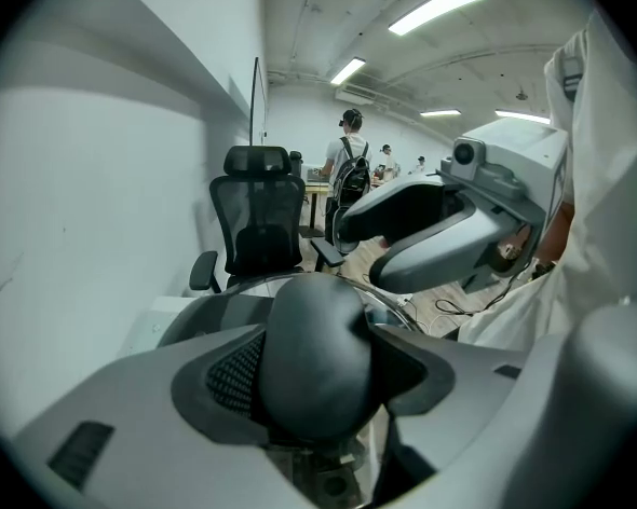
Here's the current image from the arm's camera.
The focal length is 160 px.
Q1. Is the point at (379, 129) nearer to the point the photo was taken from than the point at (195, 276)?
A1. No.

Q2. Order the point at (317, 183) and the point at (316, 97) by distance to the camera: which is closest?
A2. The point at (317, 183).

Q3. Please verify whether the lens is less than 200 centimetres from the point at (222, 154).
A3. Yes.

Q4. how far away is the point at (301, 148) from the point at (317, 183)
Roughly is fine. Don't use digits.
A4. Two hundred seventy-seven centimetres.

Q5. What's the 3D distance the point at (316, 97) to the point at (222, 154)? Roughly is fine. Don't use digits.
A5. Four hundred forty-two centimetres.

Q6. Camera-wise, the point at (352, 307) or the point at (301, 148), which is closer?
A6. The point at (352, 307).

